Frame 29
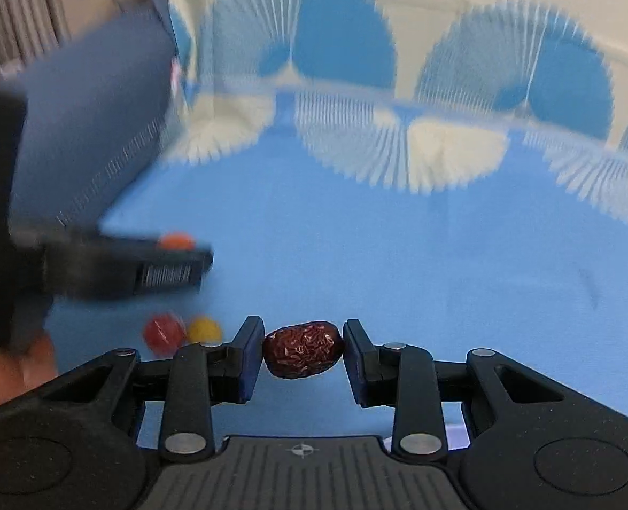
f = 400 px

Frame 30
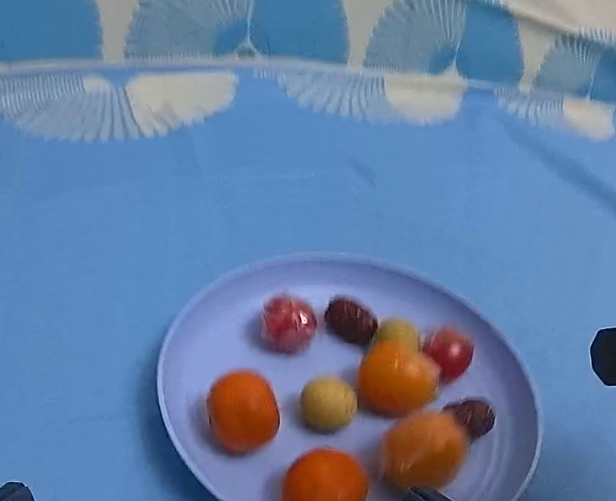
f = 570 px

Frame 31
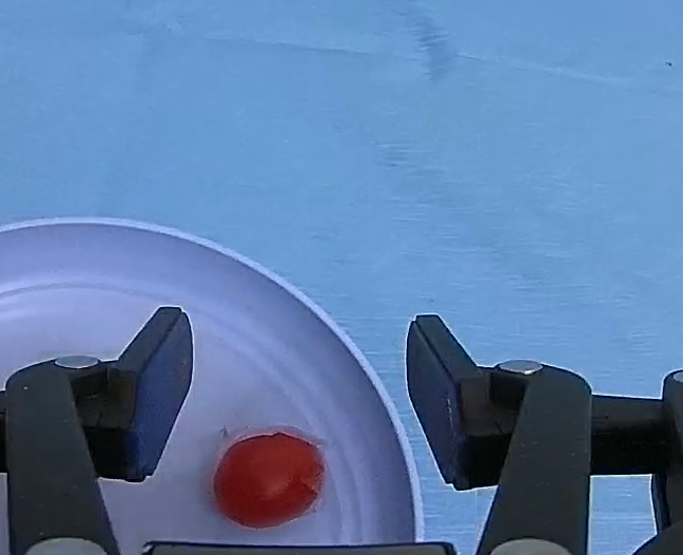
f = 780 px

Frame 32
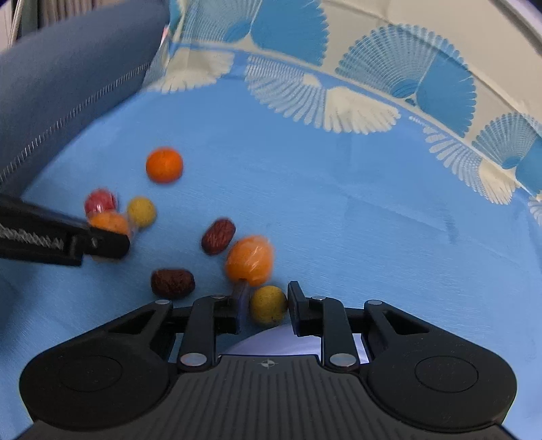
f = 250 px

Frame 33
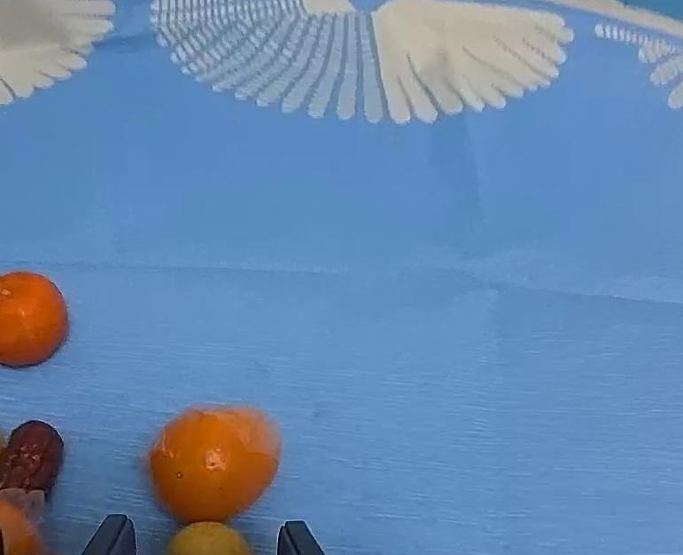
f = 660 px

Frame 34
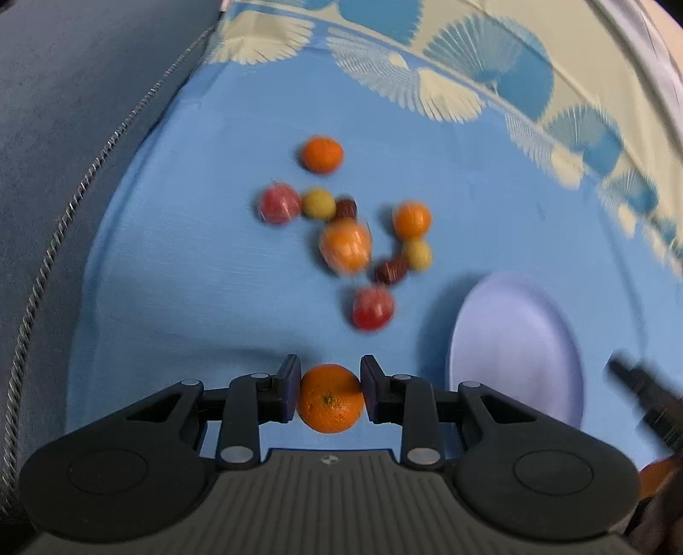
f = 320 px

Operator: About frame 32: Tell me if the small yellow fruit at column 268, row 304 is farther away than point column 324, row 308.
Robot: yes
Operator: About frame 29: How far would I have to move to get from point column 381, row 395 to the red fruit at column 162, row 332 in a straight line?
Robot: 0.209 metres
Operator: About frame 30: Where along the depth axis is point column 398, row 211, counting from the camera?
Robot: 0.465 metres
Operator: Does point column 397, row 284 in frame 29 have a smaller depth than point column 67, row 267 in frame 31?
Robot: no
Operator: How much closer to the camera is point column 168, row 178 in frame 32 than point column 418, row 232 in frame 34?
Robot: 0.037 metres
